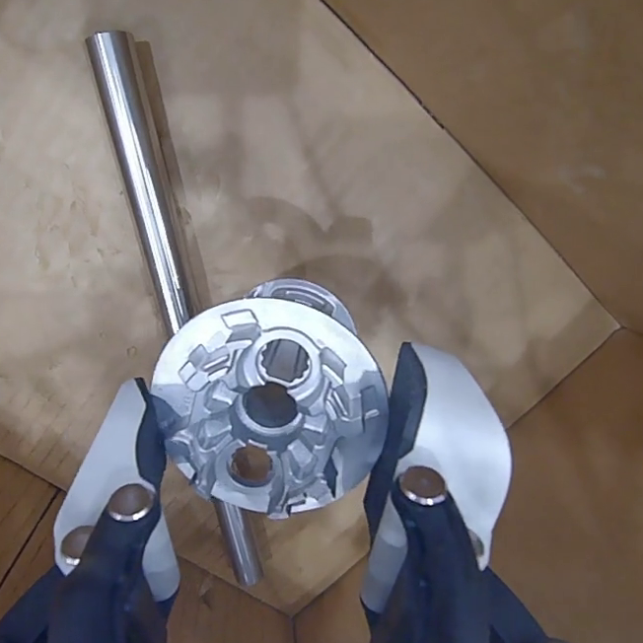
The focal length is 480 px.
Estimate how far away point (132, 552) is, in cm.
7.7
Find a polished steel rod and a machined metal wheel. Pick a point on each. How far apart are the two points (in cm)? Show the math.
Polished steel rod: pixel (143, 154), depth ≈ 15.1 cm
Machined metal wheel: pixel (263, 416), depth ≈ 10.3 cm
Gap across the image ≈ 8.7 cm
Depth gap = 15.1 − 10.3 = 4.8 cm
Total distance = √(gap across the image² + depth gap²) = √(8.7² + 4.8²) = 9.9 cm
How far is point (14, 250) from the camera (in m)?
0.17
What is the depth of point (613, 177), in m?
0.10
